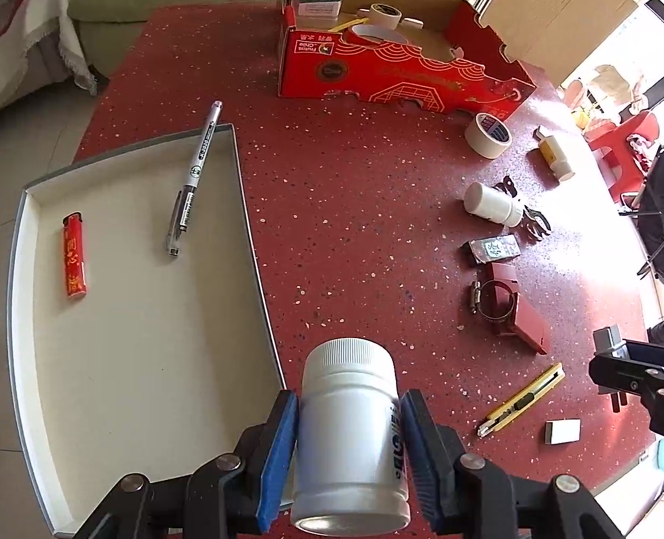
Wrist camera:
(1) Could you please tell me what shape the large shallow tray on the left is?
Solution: The tray is rectangular with low, raised edges.
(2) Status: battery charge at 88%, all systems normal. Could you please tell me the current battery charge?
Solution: 88%
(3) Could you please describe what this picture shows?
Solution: A gripper is at a white bottle over a speckled dark red table, with a shallow tray holding a marker and a small red cylinder on the left, and a red box, tape, a yellow cutter and other small items around it.
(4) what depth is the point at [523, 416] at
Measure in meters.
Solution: 0.249m
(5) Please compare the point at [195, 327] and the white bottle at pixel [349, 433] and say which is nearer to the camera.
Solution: the white bottle at pixel [349, 433]
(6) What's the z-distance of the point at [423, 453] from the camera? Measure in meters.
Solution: 0.078m
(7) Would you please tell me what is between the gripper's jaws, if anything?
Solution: A white bottle with a lid
